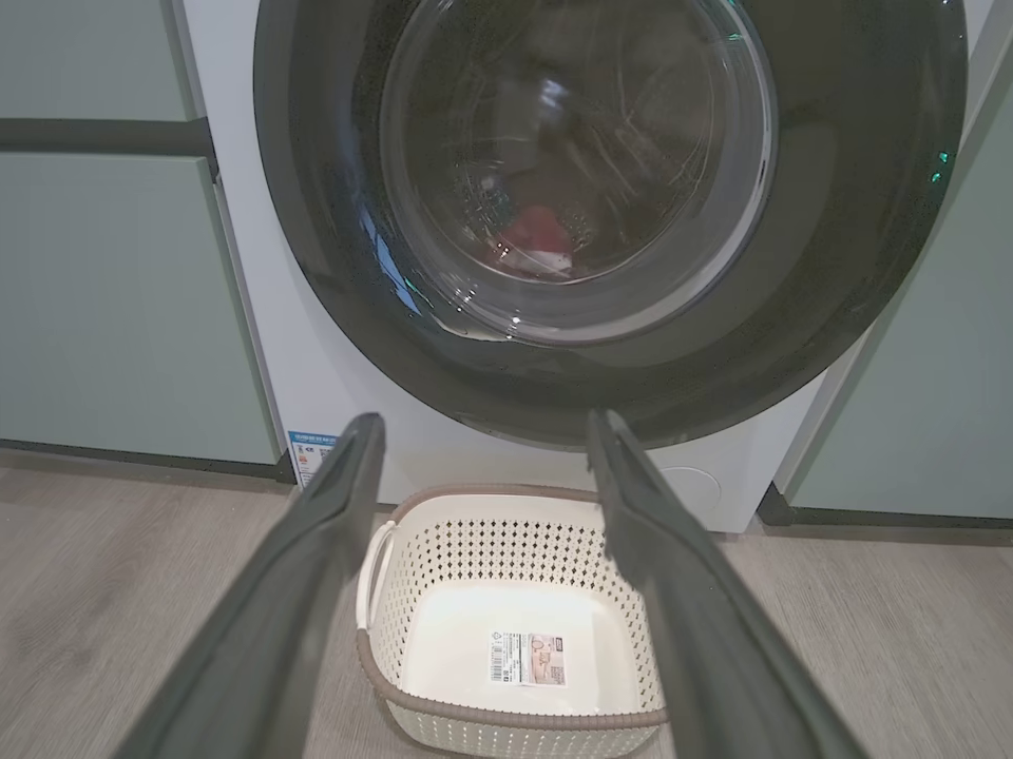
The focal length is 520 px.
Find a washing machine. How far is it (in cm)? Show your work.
Position in the image: (585, 198)
Edges: (240, 266), (911, 266)
Apparent span = 911 - 240 = 671 px
Actual span ~ 56.5 cm
Depth = focal length * actual span / apparent span = 520 * 56.5 / 671 = 43.8 cm
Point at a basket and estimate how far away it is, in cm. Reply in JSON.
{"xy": [500, 604], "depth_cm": 61.2}
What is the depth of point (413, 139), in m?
0.451
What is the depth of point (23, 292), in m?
0.555
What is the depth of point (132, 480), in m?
0.786
